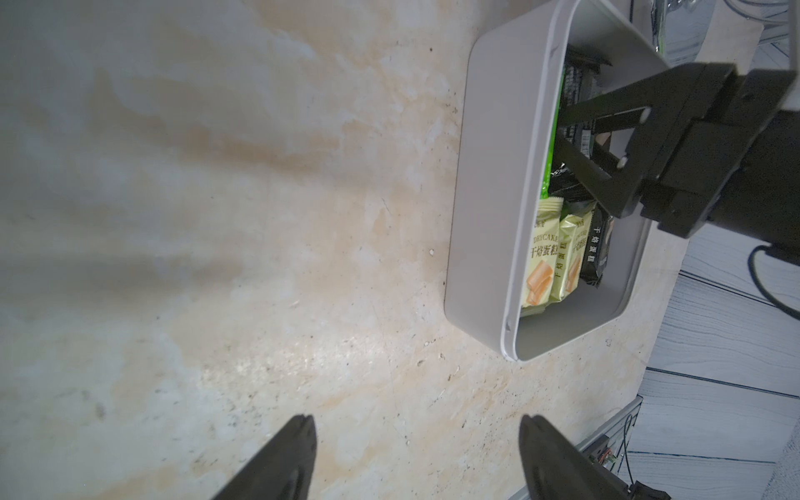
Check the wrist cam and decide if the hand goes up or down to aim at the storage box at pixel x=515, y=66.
Up.
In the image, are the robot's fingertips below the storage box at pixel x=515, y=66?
Yes.
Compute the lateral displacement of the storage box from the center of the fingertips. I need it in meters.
Right 0.054 meters.
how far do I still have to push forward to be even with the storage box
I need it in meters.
0.103 meters.
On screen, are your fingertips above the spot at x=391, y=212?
No.
